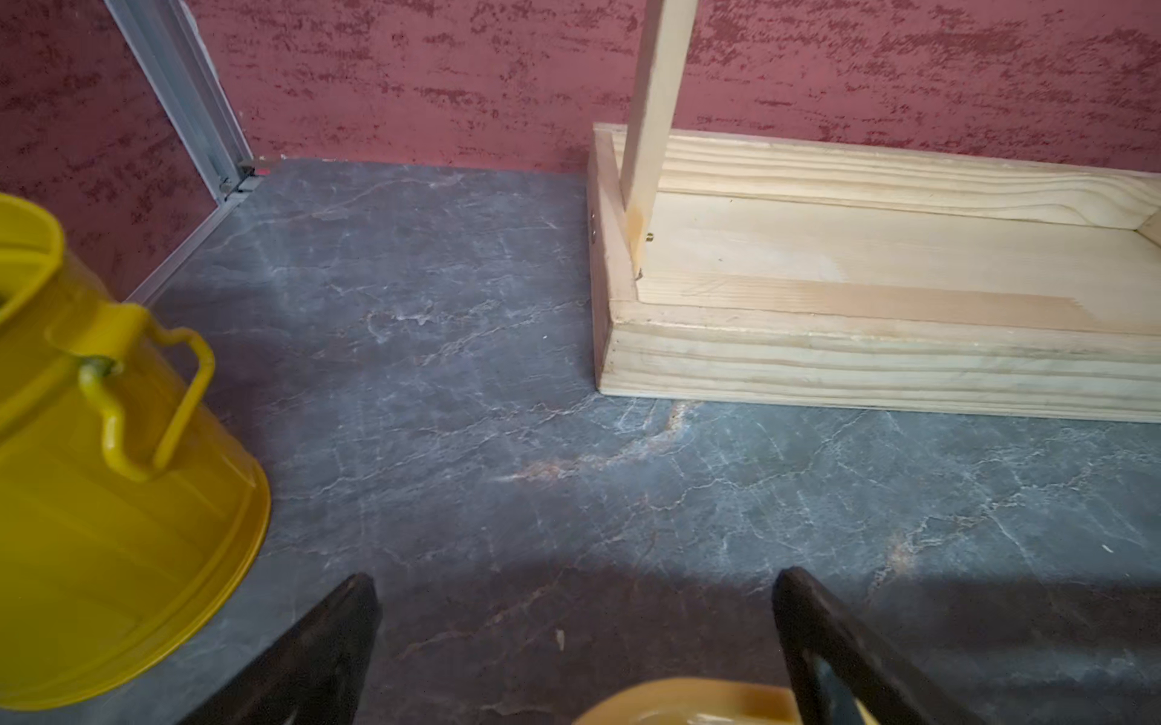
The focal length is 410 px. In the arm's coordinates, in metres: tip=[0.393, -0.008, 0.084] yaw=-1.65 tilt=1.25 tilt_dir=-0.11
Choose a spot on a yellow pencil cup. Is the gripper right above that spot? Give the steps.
Yellow pencil cup: pixel (135, 494)
Going straight down, the gripper lands at: (559, 661)
Error right in the picture ≈ -0.122 m
Error up in the picture ≈ 0.023 m
Picture right, in the arm's axes = (cos(yaw), sin(yaw)) = (cos(-1.65), sin(-1.65)) = (-0.079, -0.997)
Picture up, in the arm's axes = (-sin(yaw), cos(yaw)) = (0.997, -0.079)
Move = error right × picture right + error up × picture up = -0.122 × (-0.079, -0.997) + 0.023 × (0.997, -0.079) = (0.033, 0.120) m
Target = tip + move = (0.393, -0.008) + (0.033, 0.120) = (0.426, 0.112) m
Distance to move = √(0.033² + 0.120²) = 0.124 m
Lined up (within 0.02 m)? 0.124 ≥ 0.02, so no
